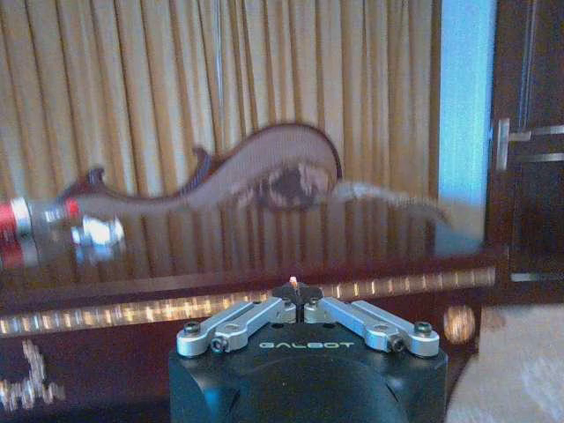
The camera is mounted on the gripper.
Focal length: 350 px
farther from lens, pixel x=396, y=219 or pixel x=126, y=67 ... pixel x=126, y=67
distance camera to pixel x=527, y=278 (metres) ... 1.86
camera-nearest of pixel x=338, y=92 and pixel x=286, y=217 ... pixel x=286, y=217
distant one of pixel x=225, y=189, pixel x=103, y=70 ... pixel x=103, y=70
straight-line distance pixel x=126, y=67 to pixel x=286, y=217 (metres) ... 2.13
